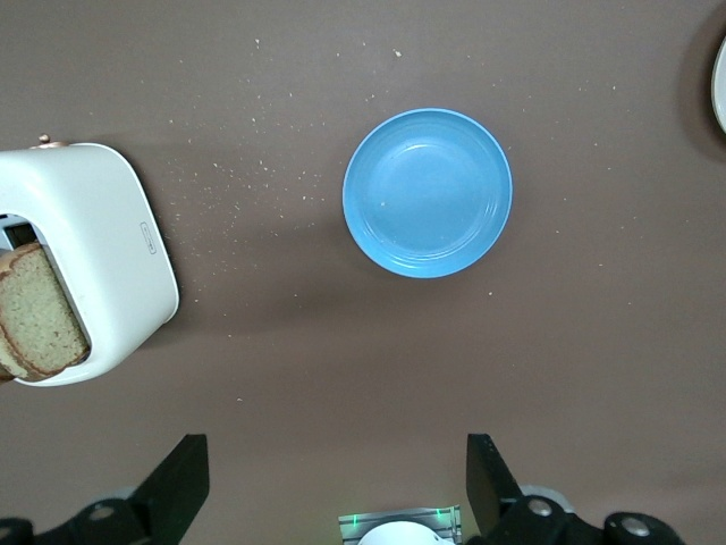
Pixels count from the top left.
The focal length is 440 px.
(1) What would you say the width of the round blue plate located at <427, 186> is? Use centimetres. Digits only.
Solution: 19.8
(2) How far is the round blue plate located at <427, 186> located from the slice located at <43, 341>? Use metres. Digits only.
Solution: 0.414
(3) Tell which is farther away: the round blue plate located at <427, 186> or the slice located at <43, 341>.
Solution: round blue plate
